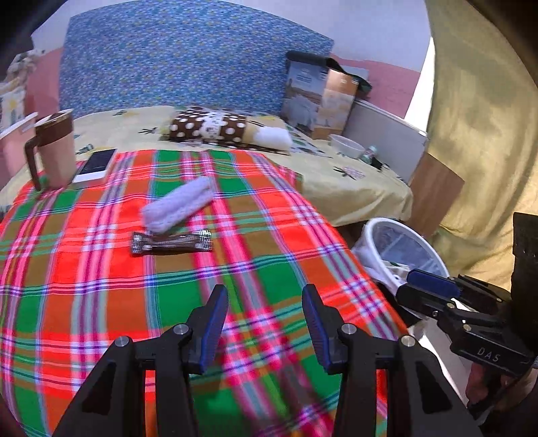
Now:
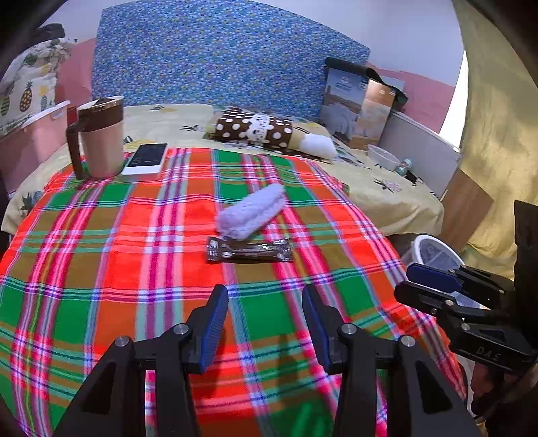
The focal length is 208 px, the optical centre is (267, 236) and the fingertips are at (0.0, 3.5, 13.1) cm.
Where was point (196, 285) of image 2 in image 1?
[119, 276]
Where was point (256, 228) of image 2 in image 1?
[177, 221]
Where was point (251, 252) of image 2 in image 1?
[170, 243]
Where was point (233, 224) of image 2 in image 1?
[154, 218]
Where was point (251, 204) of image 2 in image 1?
[173, 198]
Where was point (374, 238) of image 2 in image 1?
[312, 223]
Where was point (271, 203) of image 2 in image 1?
[195, 196]
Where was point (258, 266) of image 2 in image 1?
[177, 256]
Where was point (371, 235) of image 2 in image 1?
[309, 220]
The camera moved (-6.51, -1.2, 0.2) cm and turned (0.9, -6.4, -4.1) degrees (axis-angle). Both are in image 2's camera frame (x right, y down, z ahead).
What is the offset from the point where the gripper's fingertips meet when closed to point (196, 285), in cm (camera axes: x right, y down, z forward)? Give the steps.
Match in image 1: (119, 276)
Lens distortion: too large to triangulate
Depth: about 17.9 cm
Right of the camera: about -6.5 cm
Down from the camera: about 4.5 cm
Offset = (right, down, depth) - fingertips = (-6.5, 4.5, 17.9) - (0.0, 3.5, 13.1) = (-6.5, 1.0, 4.8) cm
Would the fingertips close on that exact spot? no
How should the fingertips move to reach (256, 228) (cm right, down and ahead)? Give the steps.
Match in image 1: (177, 221)
Lens distortion: too large to triangulate
Depth: about 23.7 cm
Right of the camera = (x - centre x) * depth / focal length = (256 - 267) * 23.7 / 208 = -1.3 cm
Down from the camera = (y - centre y) * depth / focal length = (228 - 236) * 23.7 / 208 = -0.9 cm
Offset = (right, down, depth) - fingertips = (-1.3, -0.9, 23.7) - (0.0, 3.5, 13.1) = (-1.3, -4.4, 10.6) cm
Would the fingertips close on that exact spot? no
